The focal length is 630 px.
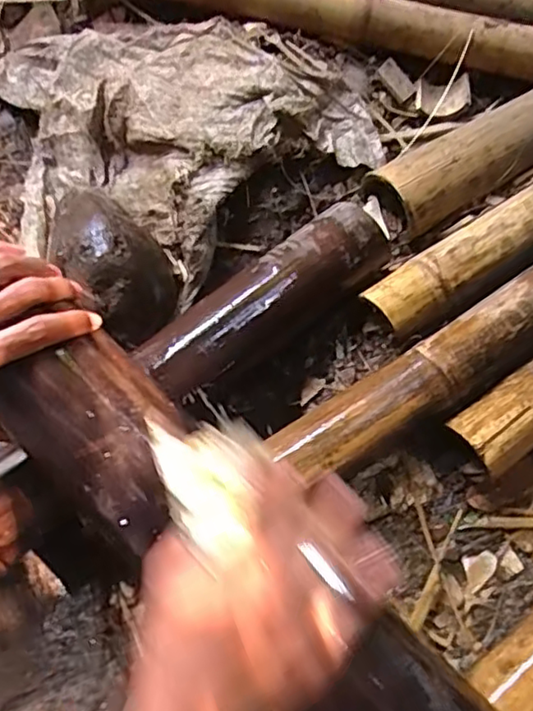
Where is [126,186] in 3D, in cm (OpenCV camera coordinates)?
(-15.3, -18.5, 68.6)

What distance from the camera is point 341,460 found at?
544 mm

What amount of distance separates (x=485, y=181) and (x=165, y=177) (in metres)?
0.330

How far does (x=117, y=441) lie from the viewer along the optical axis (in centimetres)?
41.1

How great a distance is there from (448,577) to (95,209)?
47.4cm

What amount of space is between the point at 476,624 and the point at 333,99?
21.17 inches

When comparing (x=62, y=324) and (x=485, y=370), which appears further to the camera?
(x=485, y=370)

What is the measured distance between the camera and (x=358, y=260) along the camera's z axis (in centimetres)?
59.0

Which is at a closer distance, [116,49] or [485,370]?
[485,370]

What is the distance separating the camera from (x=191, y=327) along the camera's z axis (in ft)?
1.826

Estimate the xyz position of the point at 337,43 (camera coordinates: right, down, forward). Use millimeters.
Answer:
(82, -363, 722)

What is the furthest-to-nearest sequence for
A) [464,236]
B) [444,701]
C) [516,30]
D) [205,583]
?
1. [516,30]
2. [464,236]
3. [444,701]
4. [205,583]

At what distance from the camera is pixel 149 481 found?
403 mm

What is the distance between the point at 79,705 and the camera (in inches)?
20.21

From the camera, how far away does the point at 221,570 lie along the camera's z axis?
353 mm

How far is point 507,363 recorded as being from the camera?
590 millimetres

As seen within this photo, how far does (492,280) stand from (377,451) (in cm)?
20.4

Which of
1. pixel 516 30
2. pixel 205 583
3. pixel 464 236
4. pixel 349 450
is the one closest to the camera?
pixel 205 583

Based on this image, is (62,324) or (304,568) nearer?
(304,568)

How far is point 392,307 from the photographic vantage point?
1.926ft

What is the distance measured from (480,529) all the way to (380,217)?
1.072 feet

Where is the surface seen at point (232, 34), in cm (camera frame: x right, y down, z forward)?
(-3.7, -34.8, 67.3)

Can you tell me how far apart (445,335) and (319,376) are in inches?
4.90
